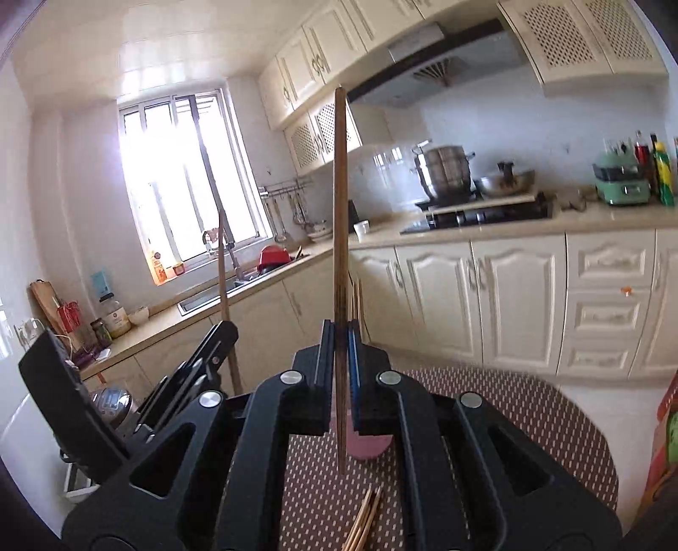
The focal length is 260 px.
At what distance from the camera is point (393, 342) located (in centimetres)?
161.4

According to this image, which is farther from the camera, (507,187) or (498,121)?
(498,121)

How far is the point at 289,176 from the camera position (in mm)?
2058

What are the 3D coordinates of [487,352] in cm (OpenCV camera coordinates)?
(73.3, 46.3, 110.0)

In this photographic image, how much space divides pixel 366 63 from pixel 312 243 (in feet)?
4.535

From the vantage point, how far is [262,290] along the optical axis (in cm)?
128.3

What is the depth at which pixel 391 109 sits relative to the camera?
160.5 cm

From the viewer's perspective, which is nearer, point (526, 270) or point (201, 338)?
point (526, 270)

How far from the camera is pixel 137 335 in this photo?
0.973 m

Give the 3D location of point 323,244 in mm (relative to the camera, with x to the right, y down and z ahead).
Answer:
(-126, -114, 1828)

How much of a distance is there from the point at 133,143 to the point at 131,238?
0.728 metres

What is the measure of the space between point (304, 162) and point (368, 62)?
3.252 feet

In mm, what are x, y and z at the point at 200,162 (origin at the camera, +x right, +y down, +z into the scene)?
(-1073, -743, 1675)

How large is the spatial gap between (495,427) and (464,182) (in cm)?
134.1

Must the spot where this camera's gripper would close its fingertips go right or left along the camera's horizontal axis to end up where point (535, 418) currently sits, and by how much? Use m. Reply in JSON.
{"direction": "right", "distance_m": 0.275}

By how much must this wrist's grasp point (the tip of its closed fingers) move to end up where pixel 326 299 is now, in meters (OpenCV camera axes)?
(-0.086, 0.196, 1.416)

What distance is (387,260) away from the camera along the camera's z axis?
138.6cm

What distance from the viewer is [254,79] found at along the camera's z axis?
1805mm

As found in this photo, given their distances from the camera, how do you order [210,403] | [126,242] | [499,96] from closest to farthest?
[210,403]
[499,96]
[126,242]

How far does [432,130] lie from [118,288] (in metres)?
2.248

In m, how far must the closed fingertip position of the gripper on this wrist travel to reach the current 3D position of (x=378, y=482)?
0.292

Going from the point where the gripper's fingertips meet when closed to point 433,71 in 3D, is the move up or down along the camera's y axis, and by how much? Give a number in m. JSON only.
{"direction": "up", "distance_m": 0.997}

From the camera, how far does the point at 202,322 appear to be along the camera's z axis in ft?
3.524

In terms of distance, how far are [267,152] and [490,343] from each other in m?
2.032

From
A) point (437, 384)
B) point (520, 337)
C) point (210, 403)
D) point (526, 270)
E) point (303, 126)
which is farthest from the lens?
point (303, 126)

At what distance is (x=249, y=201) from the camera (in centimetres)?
193.3

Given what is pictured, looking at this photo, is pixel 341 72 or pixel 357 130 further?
pixel 357 130
